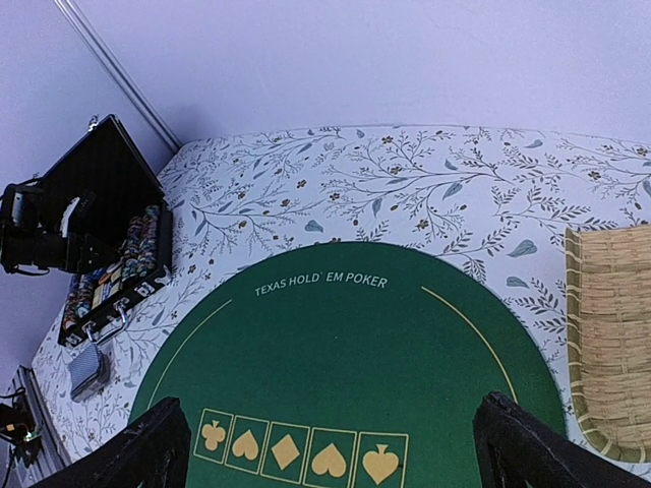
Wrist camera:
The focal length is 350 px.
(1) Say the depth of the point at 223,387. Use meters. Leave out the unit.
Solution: 0.346
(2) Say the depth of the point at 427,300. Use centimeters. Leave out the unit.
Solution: 31.8
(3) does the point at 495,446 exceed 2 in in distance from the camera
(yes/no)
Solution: Yes
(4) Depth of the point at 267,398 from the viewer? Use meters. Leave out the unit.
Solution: 0.320
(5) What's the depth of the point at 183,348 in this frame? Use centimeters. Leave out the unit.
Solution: 40.7
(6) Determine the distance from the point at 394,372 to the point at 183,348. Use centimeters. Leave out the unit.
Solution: 27.3
